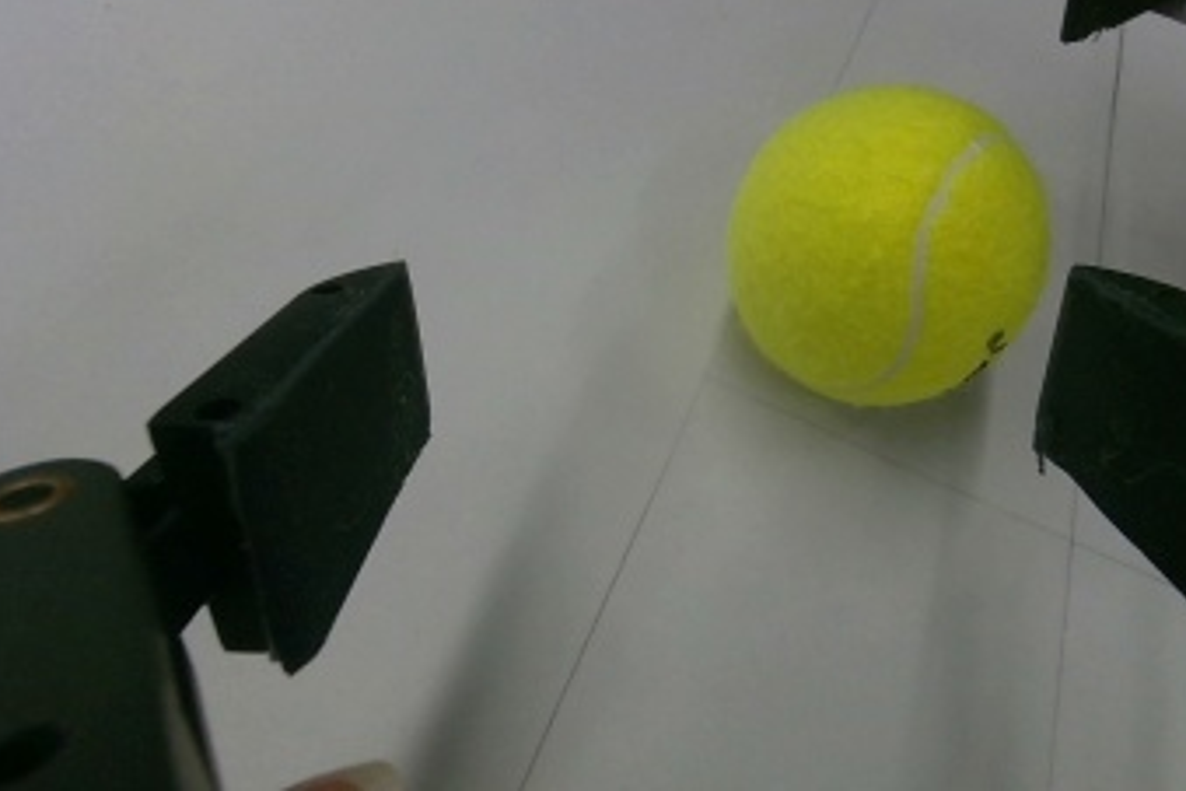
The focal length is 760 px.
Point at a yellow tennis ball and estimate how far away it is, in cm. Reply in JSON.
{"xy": [890, 239], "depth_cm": 13.3}
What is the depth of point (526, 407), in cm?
16.6
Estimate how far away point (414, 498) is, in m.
0.150
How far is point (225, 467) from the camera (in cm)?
6.3
